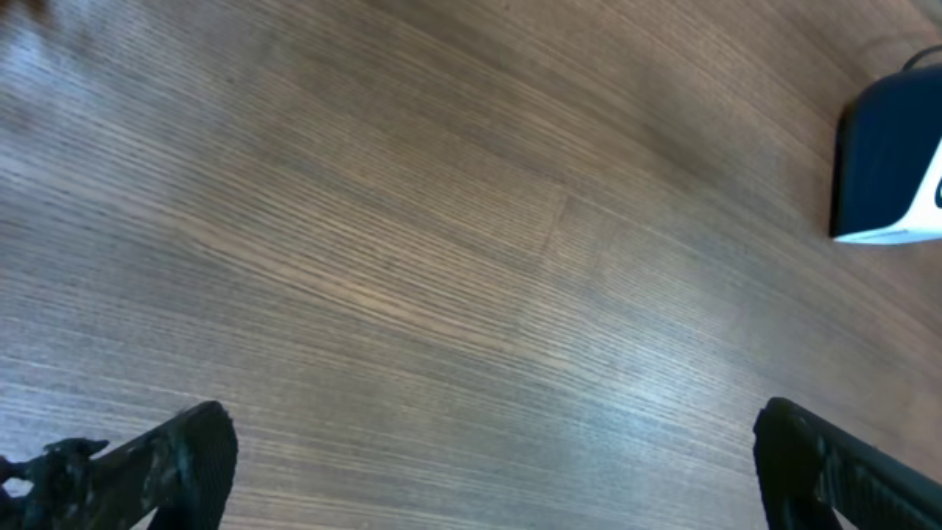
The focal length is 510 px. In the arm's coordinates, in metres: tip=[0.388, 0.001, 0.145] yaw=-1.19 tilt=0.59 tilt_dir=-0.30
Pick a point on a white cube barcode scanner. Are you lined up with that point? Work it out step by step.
White cube barcode scanner: at (914, 158)
Spot straight below the gripper: (366, 317)
Offset right in the picture ≈ 0.327 m
Offset up in the picture ≈ 0.093 m
Picture right, in the arm's axes = (cos(yaw), sin(yaw)) = (cos(-1.19), sin(-1.19)) = (0.372, -0.928)
Picture up, in the arm's axes = (-sin(yaw), cos(yaw)) = (0.928, 0.372)
Move = offset right × picture right + offset up × picture up = 0.327 × (0.372, -0.928) + 0.093 × (0.928, 0.372) = (0.208, -0.269) m
Target = tip + move = (0.388, 0.001) + (0.208, -0.269) = (0.596, -0.268) m
Distance to move = √(0.208² + (-0.269)²) = 0.340 m
Lined up (within 0.02 m)? 0.340 ≥ 0.02, so no
